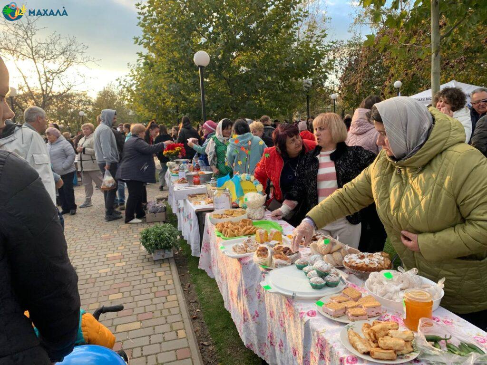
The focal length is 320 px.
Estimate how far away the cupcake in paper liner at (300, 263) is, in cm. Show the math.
Opposite edges: (296, 267), (308, 259)
True size ≈ 8.7 cm
Size in the image = sqrt((308 - 296)^2 + (267 - 259)^2) = 14 px
Depth = focal length * true size / size in the image = 320 * 8.7 / 14 = 198.9 cm
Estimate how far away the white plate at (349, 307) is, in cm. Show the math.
Opposite edges: (320, 312), (375, 298)
True size ≈ 26.2 cm
Size in the image = sqrt((375 - 320)^2 + (312 - 298)^2) = 57 px
Depth = focal length * true size / size in the image = 320 * 26.2 / 57 = 147.1 cm
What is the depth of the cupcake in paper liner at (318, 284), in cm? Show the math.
Opposite edges: (309, 283), (325, 283)
True size ≈ 8.9 cm
Size in the image = 325 - 309 = 16 px
Depth = focal length * true size / size in the image = 320 * 8.9 / 16 = 178.0 cm
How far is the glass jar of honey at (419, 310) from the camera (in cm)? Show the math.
Opposite edges: (415, 289), (415, 331)
True size ≈ 17.9 cm
Size in the image = 331 - 289 = 42 px
Depth = focal length * true size / size in the image = 320 * 17.9 / 42 = 136.4 cm
